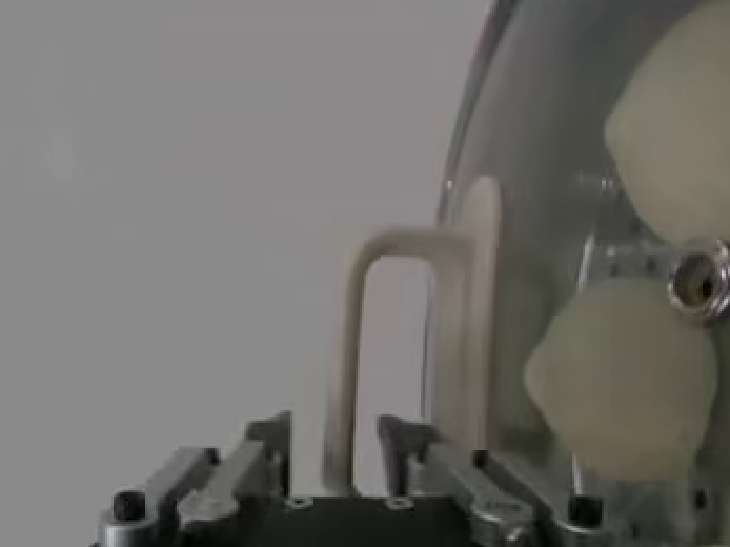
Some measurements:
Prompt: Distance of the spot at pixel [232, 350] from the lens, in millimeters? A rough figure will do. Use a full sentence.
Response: The camera is separated from the spot at pixel [232, 350] by 473 millimeters.

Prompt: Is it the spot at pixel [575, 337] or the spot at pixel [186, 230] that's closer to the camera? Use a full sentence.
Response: Comparing the spot at pixel [575, 337] with the spot at pixel [186, 230], the nearer to the camera is the spot at pixel [575, 337].

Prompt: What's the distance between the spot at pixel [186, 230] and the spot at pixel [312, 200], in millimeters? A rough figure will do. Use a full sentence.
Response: Between the spot at pixel [186, 230] and the spot at pixel [312, 200], the distance is 92 millimeters.

